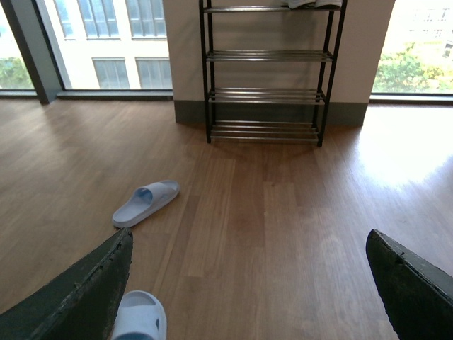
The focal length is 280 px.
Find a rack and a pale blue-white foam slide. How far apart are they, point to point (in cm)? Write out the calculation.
Rack: at (245, 130), depth ≈ 136.3 cm
Pale blue-white foam slide: at (148, 198), depth ≈ 86.9 cm
Offset in the image plane ≈ 43.7 cm
Depth offset = 136.3 - 86.9 = 49.4 cm
Straight-line distance = √(offset in the image plane² + depth offset²) = √(43.7² + 49.4²) = 66.0 cm
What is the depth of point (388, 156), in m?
1.18
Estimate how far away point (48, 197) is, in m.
0.94
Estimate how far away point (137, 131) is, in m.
1.39
